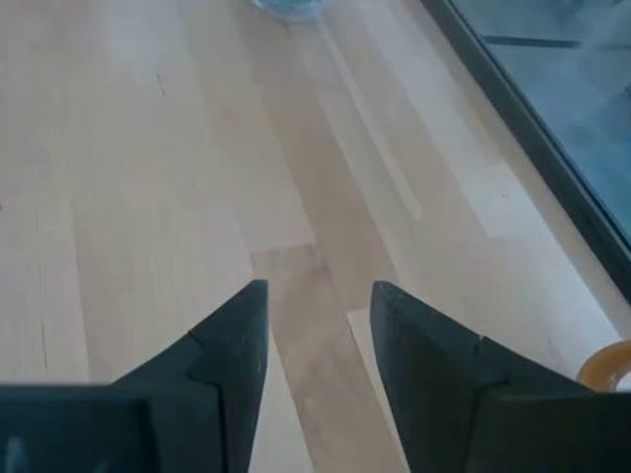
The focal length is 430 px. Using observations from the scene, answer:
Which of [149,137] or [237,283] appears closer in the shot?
[237,283]

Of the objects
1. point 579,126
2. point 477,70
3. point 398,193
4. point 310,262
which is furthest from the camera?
point 579,126

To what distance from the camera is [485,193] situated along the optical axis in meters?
0.360

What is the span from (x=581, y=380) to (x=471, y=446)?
25.3cm

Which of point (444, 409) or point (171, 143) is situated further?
point (171, 143)

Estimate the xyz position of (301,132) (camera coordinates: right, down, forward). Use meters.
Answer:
(-0.011, -0.078, 0.321)

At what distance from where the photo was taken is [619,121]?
261.9cm

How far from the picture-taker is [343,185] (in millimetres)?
308

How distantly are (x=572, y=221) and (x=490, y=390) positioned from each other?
0.379 metres

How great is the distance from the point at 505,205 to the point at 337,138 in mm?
150

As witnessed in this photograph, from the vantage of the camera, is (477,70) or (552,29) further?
(552,29)

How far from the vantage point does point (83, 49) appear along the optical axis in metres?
0.288

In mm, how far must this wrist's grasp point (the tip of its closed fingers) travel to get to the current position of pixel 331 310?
146

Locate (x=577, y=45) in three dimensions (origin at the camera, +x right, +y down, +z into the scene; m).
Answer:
(1.772, -1.298, 3.018)

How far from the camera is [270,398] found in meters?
0.215

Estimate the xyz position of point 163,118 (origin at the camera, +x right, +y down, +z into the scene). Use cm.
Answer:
(-10.3, -8.0, 28.1)

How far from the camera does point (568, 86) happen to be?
2.662 metres

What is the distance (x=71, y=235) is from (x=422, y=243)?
223mm

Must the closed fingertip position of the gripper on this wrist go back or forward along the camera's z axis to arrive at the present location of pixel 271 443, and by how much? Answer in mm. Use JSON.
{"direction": "forward", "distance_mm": 95}

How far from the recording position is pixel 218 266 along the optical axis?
242 mm

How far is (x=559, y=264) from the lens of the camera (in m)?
0.346

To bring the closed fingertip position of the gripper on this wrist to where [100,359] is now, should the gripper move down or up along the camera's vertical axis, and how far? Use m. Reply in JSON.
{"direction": "down", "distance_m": 0.040}

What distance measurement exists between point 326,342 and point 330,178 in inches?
4.75

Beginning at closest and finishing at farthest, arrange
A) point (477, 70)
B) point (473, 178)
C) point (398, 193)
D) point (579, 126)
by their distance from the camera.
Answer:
point (398, 193) → point (473, 178) → point (477, 70) → point (579, 126)

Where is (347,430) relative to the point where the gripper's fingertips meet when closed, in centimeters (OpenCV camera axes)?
(1.5, 8.1, 11.1)

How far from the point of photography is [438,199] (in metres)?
0.335

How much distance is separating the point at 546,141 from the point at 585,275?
0.420 feet
